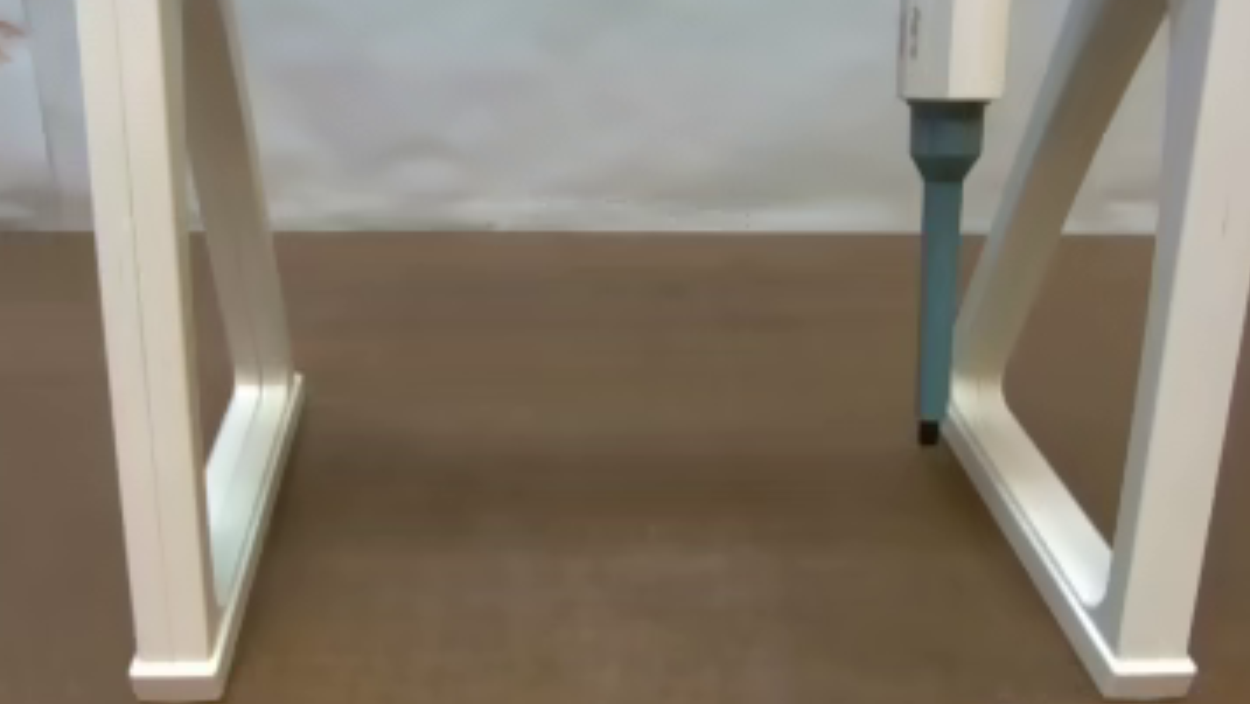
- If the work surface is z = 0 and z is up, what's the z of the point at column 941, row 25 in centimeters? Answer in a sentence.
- The point at column 941, row 25 is 18.7 centimeters above the work surface.
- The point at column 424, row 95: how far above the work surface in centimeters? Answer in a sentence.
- Relative to the work surface, the height of the point at column 424, row 95 is 7.2 centimeters.
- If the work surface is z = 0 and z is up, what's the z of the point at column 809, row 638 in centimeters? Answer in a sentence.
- The point at column 809, row 638 is 0.0 centimeters above the work surface.
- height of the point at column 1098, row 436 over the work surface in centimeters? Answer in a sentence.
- Measured up from the work surface, the point at column 1098, row 436 is at 0.0 centimeters.
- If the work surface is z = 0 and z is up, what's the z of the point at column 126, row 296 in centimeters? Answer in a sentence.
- Relative to the work surface, the height of the point at column 126, row 296 is 11.7 centimeters.
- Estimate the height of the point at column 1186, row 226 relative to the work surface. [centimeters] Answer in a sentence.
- Measured up from the work surface, the point at column 1186, row 226 is at 13.7 centimeters.
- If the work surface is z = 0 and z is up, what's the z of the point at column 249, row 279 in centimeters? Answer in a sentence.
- The point at column 249, row 279 is 7.0 centimeters above the work surface.
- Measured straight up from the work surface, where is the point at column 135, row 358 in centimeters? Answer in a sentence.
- Measured up from the work surface, the point at column 135, row 358 is at 10.1 centimeters.
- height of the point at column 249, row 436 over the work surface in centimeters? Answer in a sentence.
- Measured up from the work surface, the point at column 249, row 436 is at 1.6 centimeters.
